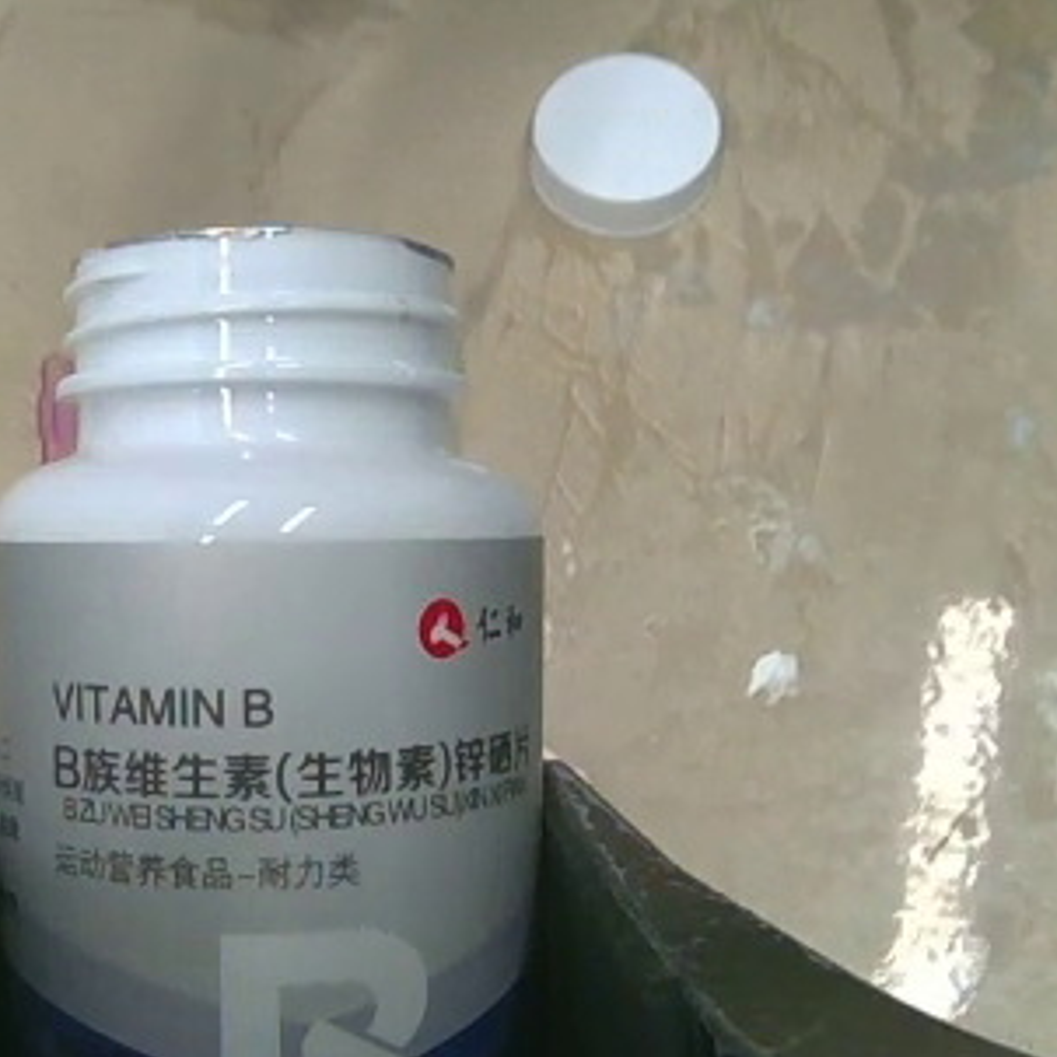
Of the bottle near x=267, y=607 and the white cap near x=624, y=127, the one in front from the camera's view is the bottle.
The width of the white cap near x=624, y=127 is 3.8 cm.
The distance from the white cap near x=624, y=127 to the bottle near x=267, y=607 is 21.4 cm.
